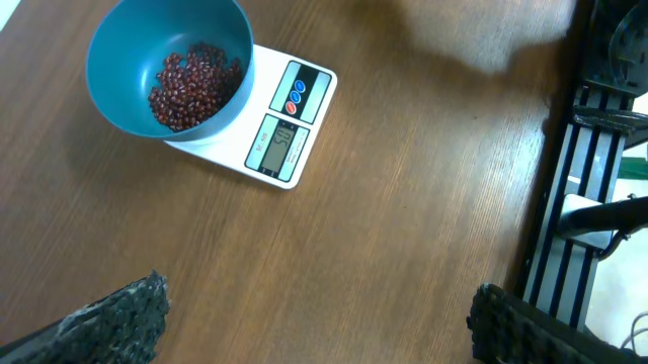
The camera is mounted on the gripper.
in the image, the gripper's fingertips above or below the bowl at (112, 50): Below.
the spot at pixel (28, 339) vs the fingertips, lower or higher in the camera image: Lower.
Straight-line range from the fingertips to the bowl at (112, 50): 15 in.
